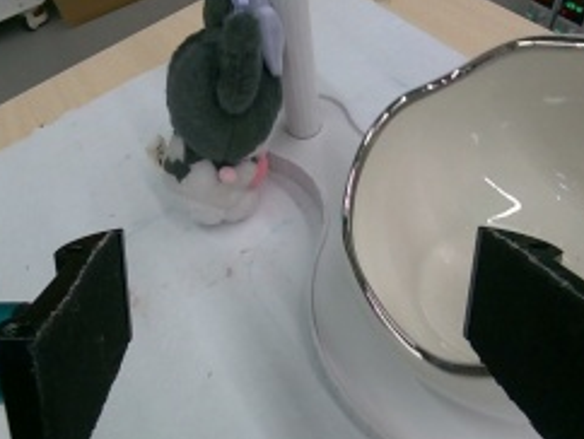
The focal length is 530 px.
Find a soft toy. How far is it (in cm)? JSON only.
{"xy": [223, 92], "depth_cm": 21.9}
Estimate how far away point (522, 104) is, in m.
0.202
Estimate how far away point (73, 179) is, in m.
0.347
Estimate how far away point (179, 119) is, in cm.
24.4
